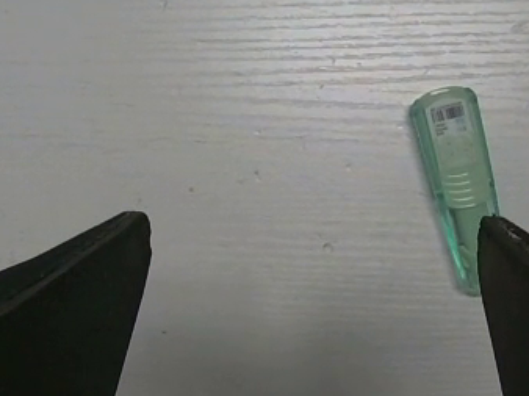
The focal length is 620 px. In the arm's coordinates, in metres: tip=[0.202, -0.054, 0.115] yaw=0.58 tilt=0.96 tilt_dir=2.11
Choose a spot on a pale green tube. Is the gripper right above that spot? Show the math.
Pale green tube: pixel (454, 177)
Going straight down, the gripper lands at: (310, 217)
Offset right in the picture ≈ 0.058 m
Offset up in the picture ≈ 0.016 m
Picture right, in the arm's axes = (cos(yaw), sin(yaw)) = (cos(0.58), sin(0.58)) = (0.836, 0.548)
Picture up, in the arm's axes = (-sin(yaw), cos(yaw)) = (-0.548, 0.836)
Move = offset right · picture right + offset up · picture up = 0.058 · (0.836, 0.548) + 0.016 · (-0.548, 0.836) = (0.040, 0.045) m
Goal = tip + move = (0.202, -0.054) + (0.040, 0.045) = (0.242, -0.009) m
Distance to move = √(0.040² + 0.045²) = 0.060 m
Lined up (within 0.02 m)? 0.060 ≥ 0.02, so no
